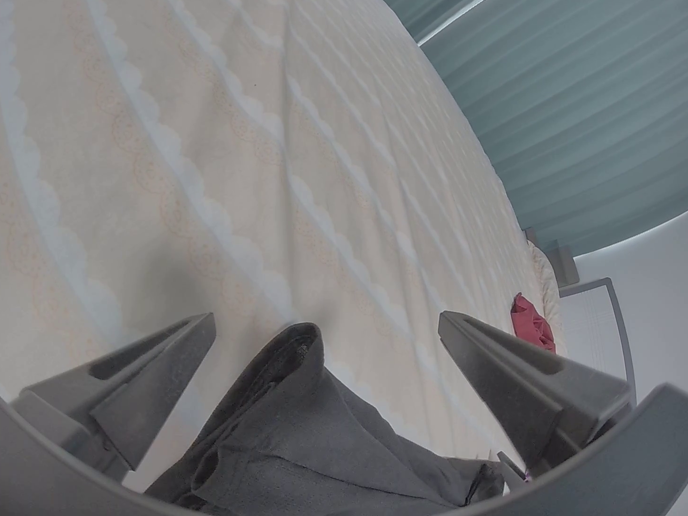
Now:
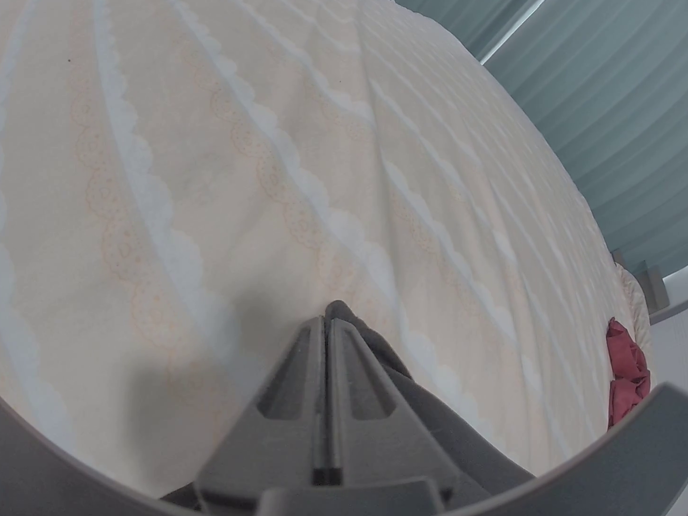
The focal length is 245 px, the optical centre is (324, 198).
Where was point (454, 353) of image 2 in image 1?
[348, 350]
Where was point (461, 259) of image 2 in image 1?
[360, 266]
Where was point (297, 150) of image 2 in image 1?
[201, 178]
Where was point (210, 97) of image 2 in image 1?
[111, 123]
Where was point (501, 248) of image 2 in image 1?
[403, 248]
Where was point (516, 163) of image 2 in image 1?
[433, 157]
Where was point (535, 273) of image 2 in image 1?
[437, 266]
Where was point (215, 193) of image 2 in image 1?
[123, 237]
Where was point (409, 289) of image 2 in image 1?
[306, 302]
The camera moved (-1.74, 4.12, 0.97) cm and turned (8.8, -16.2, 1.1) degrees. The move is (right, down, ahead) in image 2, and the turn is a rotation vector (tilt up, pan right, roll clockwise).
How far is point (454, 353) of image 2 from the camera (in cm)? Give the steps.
In image 1: (348, 350)
Lens distortion: too large to triangulate
Estimated depth ≈ 12.5 cm
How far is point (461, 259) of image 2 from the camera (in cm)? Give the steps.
In image 1: (360, 266)
Lens distortion: too large to triangulate
Estimated depth ≈ 16.9 cm
